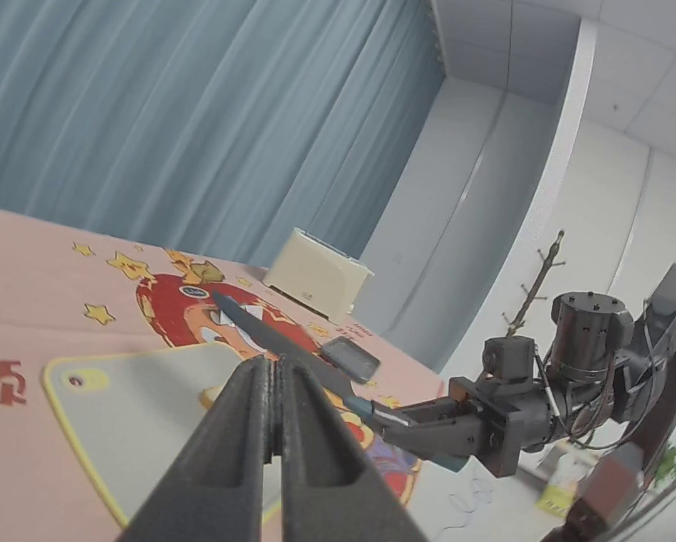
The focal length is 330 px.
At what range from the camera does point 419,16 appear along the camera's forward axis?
2.04 metres

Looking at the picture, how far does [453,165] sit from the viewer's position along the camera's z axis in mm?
2999

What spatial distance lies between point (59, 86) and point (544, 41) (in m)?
3.01

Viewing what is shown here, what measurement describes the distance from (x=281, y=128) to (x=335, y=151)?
564 mm

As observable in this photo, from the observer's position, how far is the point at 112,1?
0.55 meters

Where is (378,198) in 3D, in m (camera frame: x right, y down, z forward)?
(0.376, -0.634, 2.915)

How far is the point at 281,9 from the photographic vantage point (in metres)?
1.05

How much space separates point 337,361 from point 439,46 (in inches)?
123.12

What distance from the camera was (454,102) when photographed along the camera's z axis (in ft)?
9.86

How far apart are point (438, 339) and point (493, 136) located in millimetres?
1919

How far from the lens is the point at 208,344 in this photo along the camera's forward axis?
15.97 inches

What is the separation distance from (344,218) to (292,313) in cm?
186.4

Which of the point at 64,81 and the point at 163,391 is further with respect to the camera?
the point at 64,81

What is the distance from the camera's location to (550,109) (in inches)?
105.84

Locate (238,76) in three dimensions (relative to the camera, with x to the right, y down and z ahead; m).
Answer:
(-0.365, -0.744, 1.066)

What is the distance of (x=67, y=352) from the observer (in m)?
0.23

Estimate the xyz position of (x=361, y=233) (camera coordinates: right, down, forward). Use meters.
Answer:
(0.219, -0.336, 2.989)

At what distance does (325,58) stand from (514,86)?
2283 mm

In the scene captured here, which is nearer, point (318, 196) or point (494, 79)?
point (318, 196)

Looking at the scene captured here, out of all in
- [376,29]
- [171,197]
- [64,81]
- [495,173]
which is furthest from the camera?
[495,173]

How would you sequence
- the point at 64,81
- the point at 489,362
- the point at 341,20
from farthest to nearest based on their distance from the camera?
the point at 341,20 → the point at 64,81 → the point at 489,362

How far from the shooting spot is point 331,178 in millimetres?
2050
